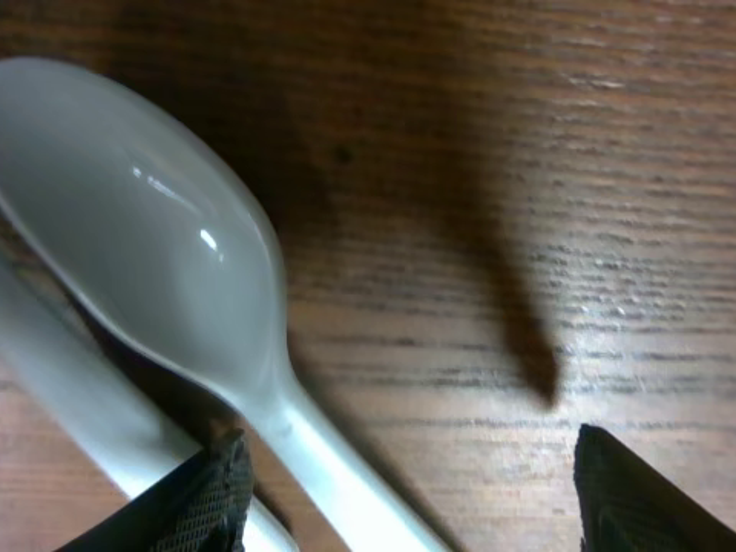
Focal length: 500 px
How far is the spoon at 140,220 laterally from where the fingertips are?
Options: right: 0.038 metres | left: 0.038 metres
left: 0.038 metres
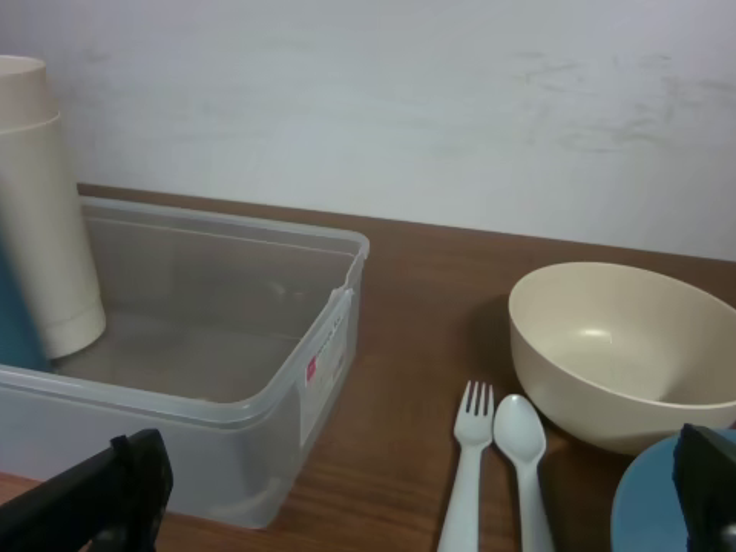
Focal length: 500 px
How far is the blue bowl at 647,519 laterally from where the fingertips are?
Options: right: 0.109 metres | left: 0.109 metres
right: 0.109 metres
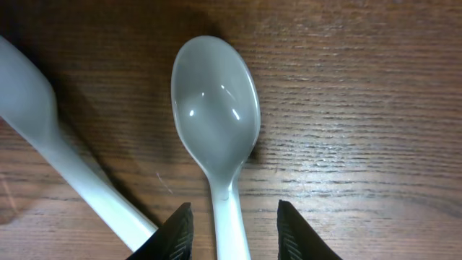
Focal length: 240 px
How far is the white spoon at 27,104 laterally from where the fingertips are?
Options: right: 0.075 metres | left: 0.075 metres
left: 0.075 metres
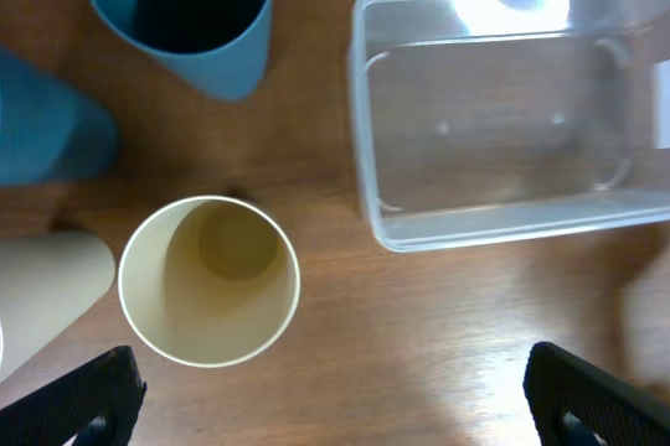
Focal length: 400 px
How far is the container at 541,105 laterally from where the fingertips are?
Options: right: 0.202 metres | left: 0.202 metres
right: 0.202 metres
